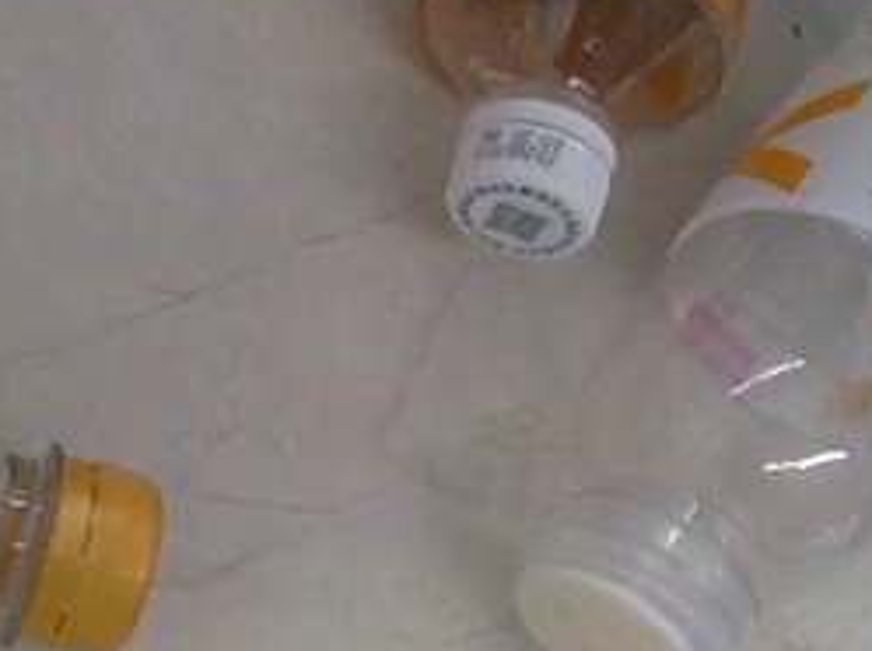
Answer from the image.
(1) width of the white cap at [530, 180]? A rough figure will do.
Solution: Just about 3 cm.
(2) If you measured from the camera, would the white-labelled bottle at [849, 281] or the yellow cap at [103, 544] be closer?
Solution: The yellow cap, it seems.
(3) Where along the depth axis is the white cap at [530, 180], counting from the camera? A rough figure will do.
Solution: It's 25 cm away.
